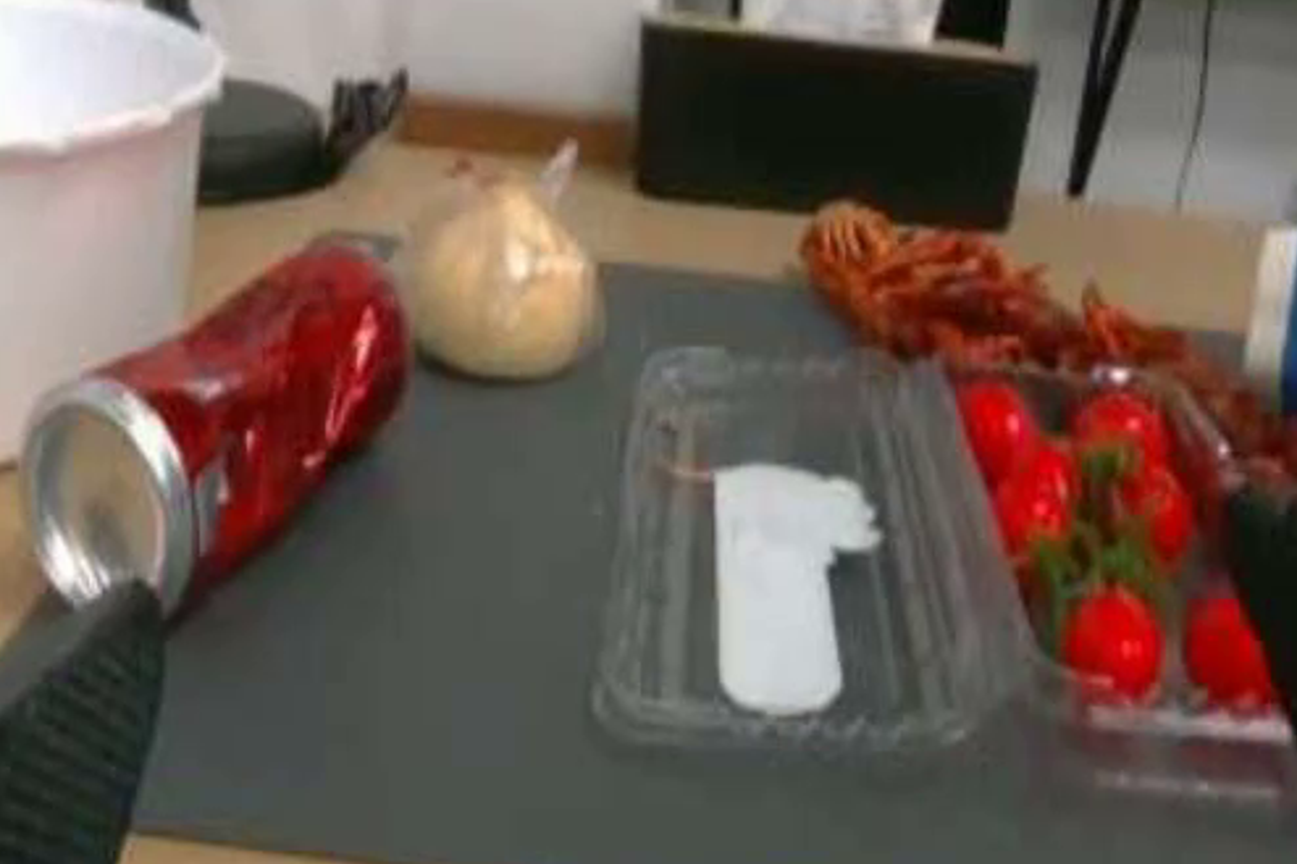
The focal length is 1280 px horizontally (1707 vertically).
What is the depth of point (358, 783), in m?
0.317
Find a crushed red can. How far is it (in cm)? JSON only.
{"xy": [171, 460], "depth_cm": 33.8}
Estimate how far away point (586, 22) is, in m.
0.812
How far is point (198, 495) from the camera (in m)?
0.346
